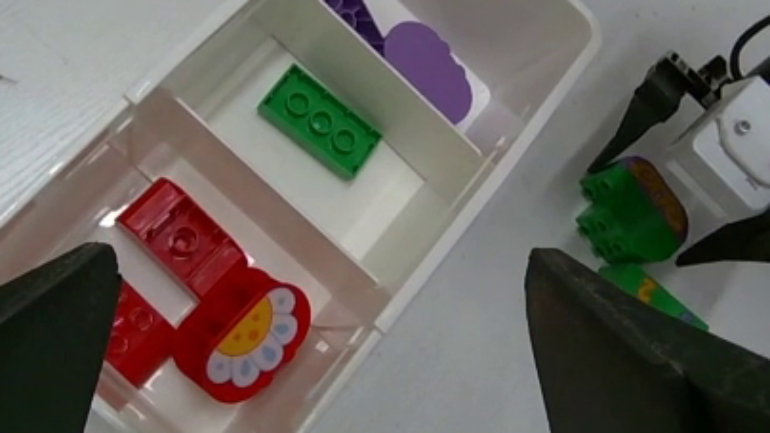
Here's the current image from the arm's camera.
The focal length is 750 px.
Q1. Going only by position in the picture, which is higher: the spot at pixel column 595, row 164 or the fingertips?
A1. the spot at pixel column 595, row 164

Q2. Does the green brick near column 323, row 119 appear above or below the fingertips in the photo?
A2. above

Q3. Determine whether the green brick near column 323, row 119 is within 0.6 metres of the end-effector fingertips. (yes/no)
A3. yes

